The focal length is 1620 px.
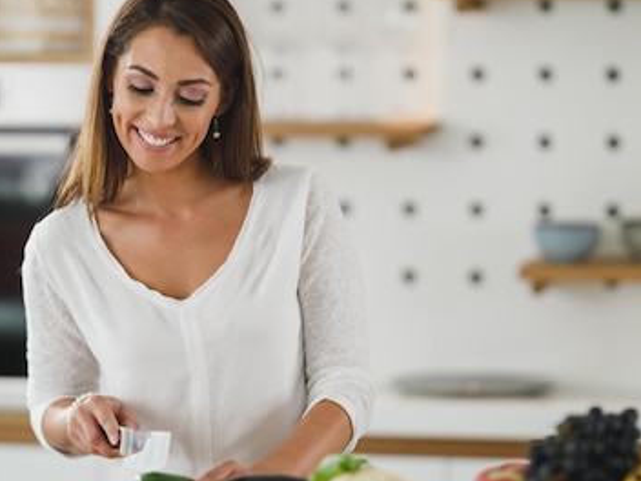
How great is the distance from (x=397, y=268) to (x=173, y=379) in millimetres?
1686

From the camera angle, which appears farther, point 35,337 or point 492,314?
point 492,314

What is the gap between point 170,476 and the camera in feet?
6.77

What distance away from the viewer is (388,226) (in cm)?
406

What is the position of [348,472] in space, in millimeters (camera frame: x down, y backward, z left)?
(257, -1795, -31)

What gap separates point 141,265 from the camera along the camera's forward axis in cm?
248

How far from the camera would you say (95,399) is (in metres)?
2.20

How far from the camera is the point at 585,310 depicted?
13.2 feet

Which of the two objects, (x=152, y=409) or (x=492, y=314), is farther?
(x=492, y=314)

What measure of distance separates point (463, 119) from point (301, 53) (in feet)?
1.42

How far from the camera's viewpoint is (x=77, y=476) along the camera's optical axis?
3.64m

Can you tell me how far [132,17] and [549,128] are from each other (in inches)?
72.8

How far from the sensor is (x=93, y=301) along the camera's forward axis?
2.44 meters

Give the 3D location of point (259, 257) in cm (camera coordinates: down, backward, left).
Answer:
(3, -247, 9)

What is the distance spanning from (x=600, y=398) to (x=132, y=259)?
1.69 meters

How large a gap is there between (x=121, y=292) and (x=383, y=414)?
1293 millimetres

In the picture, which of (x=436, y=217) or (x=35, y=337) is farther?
(x=436, y=217)

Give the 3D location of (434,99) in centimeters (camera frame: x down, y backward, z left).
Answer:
(-35, -403, -28)

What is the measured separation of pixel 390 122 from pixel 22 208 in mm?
883

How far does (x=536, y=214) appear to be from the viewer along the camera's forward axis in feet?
13.2

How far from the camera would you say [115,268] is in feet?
8.02
